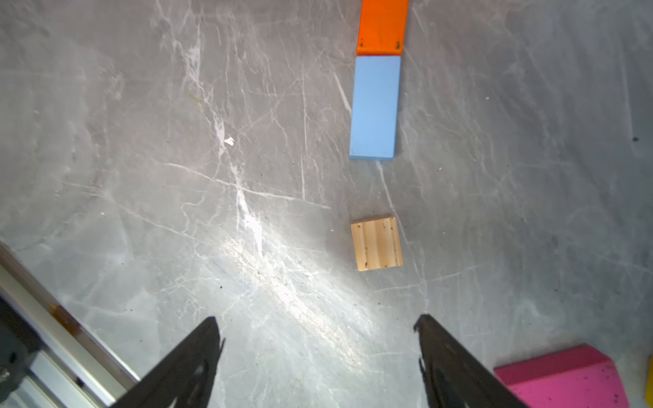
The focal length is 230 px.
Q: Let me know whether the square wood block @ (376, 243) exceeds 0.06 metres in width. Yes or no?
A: no
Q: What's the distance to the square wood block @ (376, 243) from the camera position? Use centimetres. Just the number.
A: 14.9
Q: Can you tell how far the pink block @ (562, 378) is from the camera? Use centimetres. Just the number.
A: 13.9
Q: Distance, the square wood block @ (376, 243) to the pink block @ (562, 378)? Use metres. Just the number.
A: 0.134
